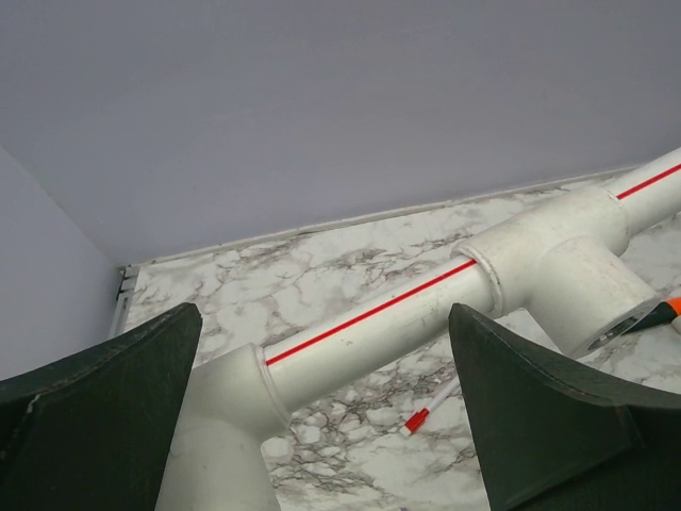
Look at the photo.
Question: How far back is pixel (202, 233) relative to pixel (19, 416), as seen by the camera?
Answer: Close to 66.5 centimetres.

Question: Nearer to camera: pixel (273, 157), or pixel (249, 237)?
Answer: The closer one is pixel (273, 157).

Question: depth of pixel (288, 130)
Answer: Pixel (288, 130) sits about 59.8 centimetres away.

